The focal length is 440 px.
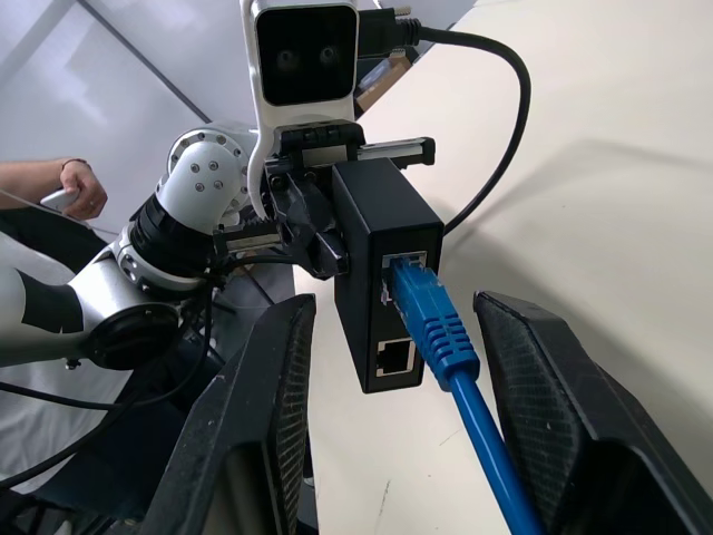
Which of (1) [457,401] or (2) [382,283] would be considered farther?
(2) [382,283]

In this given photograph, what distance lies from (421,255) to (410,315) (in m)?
0.03

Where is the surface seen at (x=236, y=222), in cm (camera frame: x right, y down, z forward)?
(-7.6, -3.0, 29.3)

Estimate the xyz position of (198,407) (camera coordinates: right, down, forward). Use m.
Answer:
(-0.023, 0.021, 0.065)

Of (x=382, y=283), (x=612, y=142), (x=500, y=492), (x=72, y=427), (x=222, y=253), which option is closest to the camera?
(x=500, y=492)

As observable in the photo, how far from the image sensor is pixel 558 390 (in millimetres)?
62

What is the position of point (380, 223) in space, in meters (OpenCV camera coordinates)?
(0.008, -0.012, 0.116)

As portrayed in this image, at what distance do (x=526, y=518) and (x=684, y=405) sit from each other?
0.458ft

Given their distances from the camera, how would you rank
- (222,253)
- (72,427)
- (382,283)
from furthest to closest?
(72,427)
(222,253)
(382,283)

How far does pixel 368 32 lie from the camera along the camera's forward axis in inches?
6.83

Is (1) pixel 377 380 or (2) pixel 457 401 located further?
(1) pixel 377 380

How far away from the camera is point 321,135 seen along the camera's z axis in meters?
0.18

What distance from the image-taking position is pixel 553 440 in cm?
6.3

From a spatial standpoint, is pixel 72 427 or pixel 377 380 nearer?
pixel 377 380

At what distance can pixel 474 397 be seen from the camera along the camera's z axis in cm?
7.8

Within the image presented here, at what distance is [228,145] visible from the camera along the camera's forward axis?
0.858 ft

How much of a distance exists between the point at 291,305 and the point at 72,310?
0.24 m

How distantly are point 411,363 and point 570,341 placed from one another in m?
0.07

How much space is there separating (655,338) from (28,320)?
33.4 cm

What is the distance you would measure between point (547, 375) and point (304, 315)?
0.184ft

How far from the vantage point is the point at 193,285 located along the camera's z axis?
0.32m

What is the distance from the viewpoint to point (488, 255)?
28.5 cm

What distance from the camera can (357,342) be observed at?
0.14m
